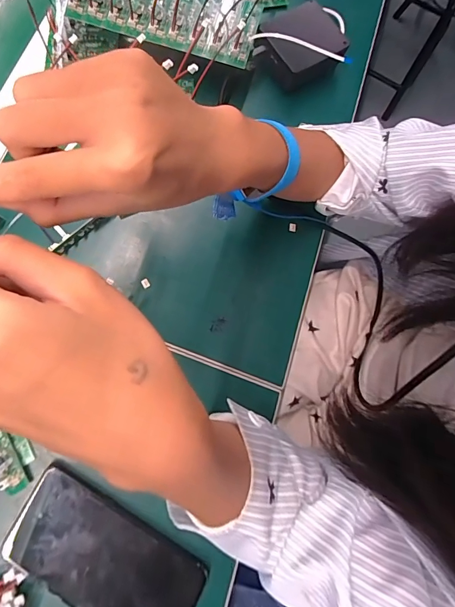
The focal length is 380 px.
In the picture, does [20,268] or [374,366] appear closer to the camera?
[20,268]

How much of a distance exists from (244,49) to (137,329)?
32.6 centimetres

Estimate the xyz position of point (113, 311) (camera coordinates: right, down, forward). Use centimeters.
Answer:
(-4.4, 0.1, 14.4)

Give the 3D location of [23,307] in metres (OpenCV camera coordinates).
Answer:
(-0.067, -0.001, 0.120)

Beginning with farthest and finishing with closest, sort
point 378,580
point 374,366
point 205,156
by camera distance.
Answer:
point 374,366 > point 378,580 > point 205,156

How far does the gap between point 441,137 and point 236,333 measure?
23.9cm

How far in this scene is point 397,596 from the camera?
0.817 ft

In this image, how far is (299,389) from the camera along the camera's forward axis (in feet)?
1.62

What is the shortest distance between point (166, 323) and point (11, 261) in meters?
0.25

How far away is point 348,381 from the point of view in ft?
1.66

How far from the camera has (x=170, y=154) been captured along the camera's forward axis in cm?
14.1

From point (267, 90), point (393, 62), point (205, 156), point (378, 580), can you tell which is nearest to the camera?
point (205, 156)

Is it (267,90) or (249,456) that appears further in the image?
(267,90)

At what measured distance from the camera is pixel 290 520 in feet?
0.93

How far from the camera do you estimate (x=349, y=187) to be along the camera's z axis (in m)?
0.32

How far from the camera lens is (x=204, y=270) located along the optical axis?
0.38 m

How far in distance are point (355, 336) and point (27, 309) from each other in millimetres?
447

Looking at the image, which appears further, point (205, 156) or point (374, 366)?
point (374, 366)

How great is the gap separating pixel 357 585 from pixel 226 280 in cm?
21.8

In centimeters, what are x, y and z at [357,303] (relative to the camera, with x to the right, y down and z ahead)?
(16.0, -1.3, 51.6)

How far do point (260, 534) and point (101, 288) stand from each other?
7.48 inches

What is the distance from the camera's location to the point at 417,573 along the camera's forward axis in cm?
25.3

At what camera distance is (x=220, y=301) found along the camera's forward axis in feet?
1.26
